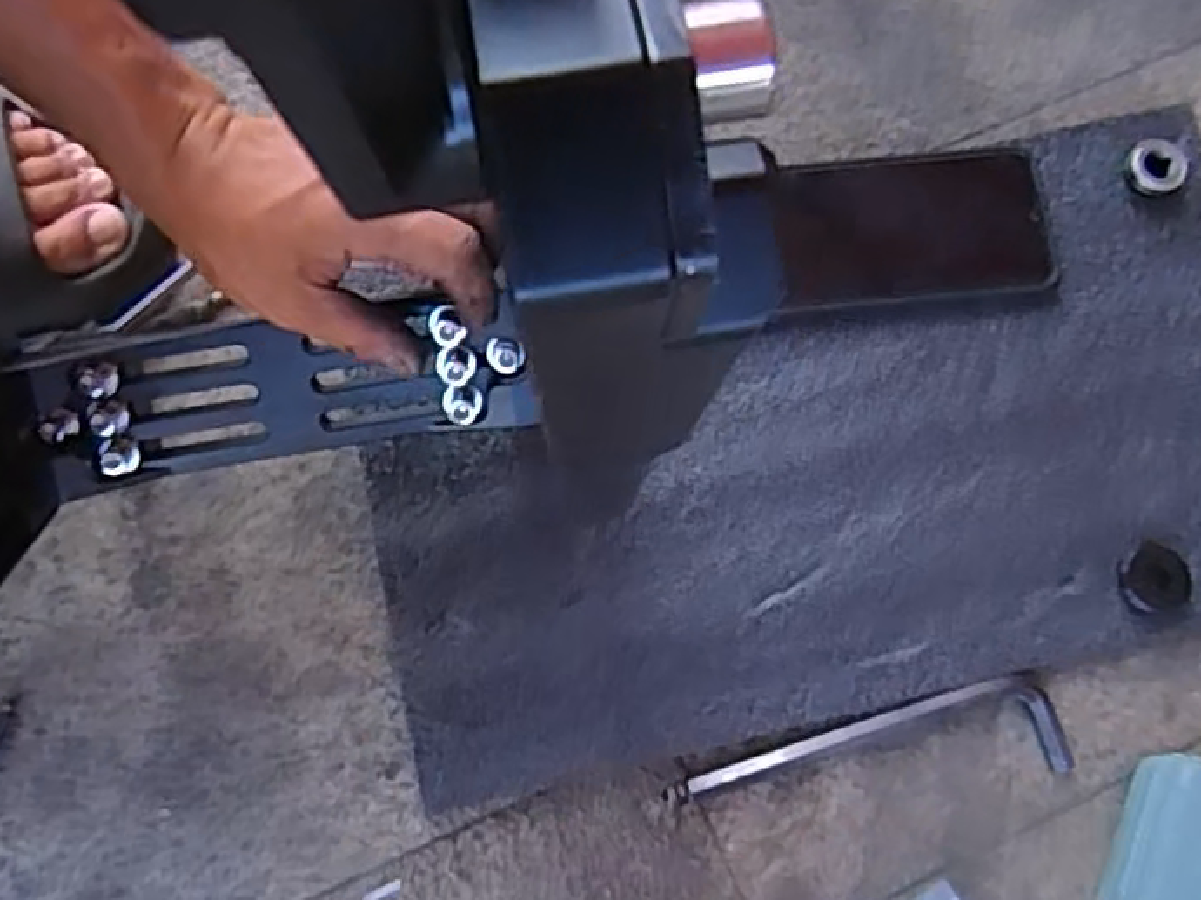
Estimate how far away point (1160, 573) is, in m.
0.502
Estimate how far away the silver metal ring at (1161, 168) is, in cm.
55.6
